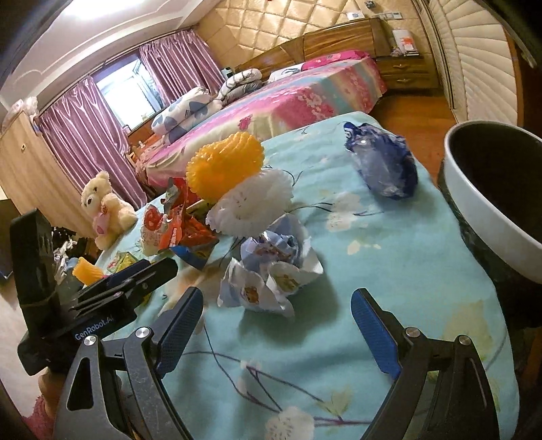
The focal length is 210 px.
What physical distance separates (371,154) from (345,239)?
0.070 meters

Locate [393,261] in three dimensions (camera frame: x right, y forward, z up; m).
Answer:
(0.079, 0.125, -0.019)

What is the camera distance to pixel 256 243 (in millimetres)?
148

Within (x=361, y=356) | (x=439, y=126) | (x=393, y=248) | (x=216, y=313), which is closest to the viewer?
(x=361, y=356)

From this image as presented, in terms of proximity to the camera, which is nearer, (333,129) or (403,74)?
(333,129)

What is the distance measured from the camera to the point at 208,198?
19.4 cm

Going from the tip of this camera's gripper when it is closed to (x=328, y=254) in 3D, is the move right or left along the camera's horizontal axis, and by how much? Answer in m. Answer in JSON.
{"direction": "right", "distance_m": 0.039}

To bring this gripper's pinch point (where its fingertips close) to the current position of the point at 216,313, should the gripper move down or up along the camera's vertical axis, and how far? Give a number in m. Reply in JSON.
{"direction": "down", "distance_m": 0.030}

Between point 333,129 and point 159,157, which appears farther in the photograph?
point 159,157

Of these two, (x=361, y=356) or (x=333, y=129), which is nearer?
(x=361, y=356)

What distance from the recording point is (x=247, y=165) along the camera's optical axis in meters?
0.194

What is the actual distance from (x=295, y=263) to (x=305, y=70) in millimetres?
2150

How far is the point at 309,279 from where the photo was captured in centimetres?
13.1

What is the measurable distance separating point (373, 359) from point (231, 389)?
9.2cm

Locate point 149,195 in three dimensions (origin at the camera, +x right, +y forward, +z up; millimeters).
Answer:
(-1457, 2116, 434)

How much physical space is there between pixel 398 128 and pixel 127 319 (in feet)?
5.105

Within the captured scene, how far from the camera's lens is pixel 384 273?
0.404ft

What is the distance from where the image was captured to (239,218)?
0.184 metres

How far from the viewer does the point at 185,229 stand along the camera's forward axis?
195 millimetres

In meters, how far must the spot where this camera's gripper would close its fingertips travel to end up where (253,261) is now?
0.026

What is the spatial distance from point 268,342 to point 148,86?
3578 mm

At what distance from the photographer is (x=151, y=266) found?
0.160m

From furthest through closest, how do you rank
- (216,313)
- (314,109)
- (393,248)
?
(314,109) > (216,313) > (393,248)

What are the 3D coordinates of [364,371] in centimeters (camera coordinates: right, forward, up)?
(4.8, 8.8, -7.5)

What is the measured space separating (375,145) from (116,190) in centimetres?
256.6

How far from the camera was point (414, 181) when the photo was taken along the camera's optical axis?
0.427ft

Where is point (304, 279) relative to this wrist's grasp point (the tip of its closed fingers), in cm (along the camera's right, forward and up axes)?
(1.7, 0.1, 0.7)
